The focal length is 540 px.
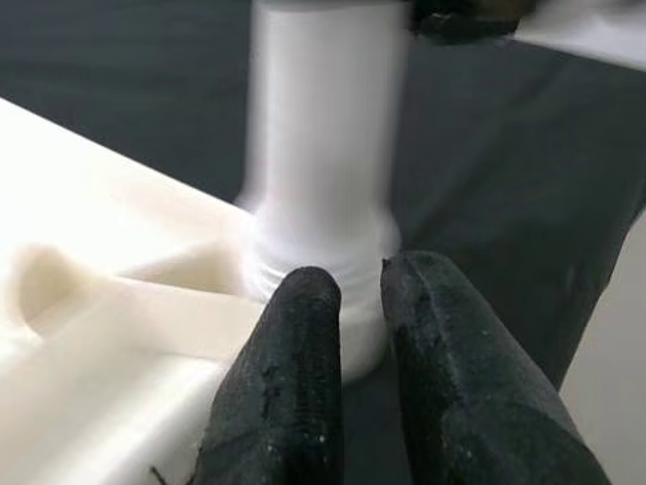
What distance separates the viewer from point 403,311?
0.267 feet

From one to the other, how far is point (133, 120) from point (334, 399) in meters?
0.344

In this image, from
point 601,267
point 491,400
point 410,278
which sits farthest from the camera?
point 601,267

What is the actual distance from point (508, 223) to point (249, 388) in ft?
0.872

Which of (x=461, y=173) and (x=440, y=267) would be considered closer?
(x=440, y=267)

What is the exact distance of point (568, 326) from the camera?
24.9 cm

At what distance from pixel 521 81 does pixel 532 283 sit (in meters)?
0.270

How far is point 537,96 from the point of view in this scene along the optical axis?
0.448m

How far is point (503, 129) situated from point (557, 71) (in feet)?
0.478

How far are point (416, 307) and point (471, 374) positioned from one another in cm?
1.7

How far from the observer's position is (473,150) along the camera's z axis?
0.369 meters

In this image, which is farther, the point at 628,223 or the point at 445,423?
the point at 628,223

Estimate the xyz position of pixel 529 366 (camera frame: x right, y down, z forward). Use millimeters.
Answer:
(26, 15, 67)

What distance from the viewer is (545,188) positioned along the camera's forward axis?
0.338 meters

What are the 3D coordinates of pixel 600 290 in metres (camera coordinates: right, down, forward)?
(0.141, 0.024, 0.272)

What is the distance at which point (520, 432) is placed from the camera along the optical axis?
0.057 meters

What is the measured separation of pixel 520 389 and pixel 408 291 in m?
0.024

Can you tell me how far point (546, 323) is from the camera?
248 mm

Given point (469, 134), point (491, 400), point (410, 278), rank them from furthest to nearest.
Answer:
point (469, 134)
point (410, 278)
point (491, 400)

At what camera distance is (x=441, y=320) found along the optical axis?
0.072 meters

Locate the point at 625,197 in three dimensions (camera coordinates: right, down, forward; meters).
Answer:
(0.194, -0.029, 0.340)

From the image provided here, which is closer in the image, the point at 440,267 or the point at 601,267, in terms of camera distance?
the point at 440,267

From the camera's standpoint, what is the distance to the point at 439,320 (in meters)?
0.073
